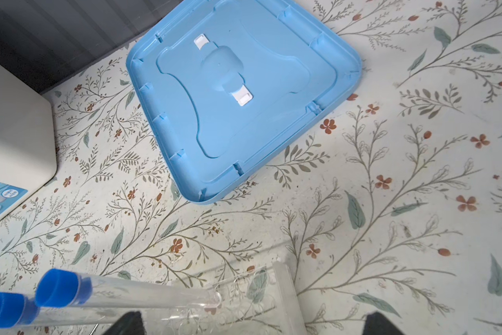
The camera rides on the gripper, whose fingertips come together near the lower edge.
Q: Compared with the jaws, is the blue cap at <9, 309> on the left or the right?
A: left
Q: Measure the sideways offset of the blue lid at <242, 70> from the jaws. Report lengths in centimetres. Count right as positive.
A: -1.0
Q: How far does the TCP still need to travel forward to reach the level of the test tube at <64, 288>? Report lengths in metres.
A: 0.027
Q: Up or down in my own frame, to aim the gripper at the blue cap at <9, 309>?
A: down
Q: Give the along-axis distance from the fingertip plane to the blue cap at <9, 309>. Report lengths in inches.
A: 1.1
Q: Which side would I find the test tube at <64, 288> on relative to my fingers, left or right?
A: left
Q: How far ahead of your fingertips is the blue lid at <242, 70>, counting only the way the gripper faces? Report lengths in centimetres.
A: 31.2
